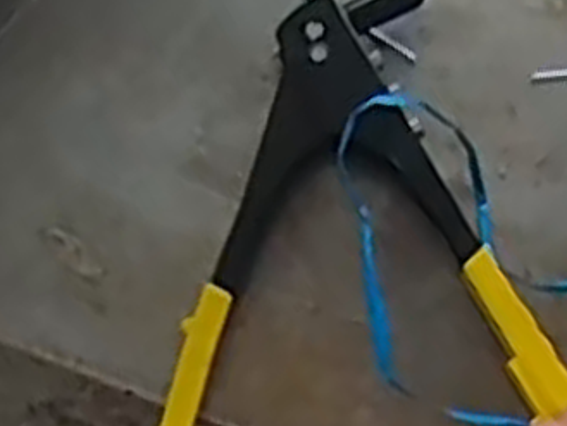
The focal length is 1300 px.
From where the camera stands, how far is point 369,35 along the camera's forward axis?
25.63 inches

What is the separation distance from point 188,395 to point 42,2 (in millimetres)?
220

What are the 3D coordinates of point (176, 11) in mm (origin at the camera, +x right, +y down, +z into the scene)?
(-55, -104, 669)

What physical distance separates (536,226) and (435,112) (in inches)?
2.92

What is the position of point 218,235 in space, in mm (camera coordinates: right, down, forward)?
(-32, 11, 637)

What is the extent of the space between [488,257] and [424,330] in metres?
0.048

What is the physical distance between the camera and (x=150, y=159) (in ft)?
2.138

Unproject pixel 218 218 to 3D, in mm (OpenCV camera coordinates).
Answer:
(-32, 2, 639)

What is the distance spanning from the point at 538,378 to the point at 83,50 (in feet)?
0.920

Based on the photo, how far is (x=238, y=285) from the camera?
2.049 feet

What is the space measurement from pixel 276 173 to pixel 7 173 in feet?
0.451

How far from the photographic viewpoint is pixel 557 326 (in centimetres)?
61.4

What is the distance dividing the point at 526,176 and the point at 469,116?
42mm

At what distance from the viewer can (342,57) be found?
2.062 feet

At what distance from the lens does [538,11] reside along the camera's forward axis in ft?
2.151

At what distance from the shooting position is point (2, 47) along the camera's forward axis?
66.7cm

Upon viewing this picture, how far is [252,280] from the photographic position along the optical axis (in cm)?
62.8

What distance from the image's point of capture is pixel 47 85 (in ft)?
2.174
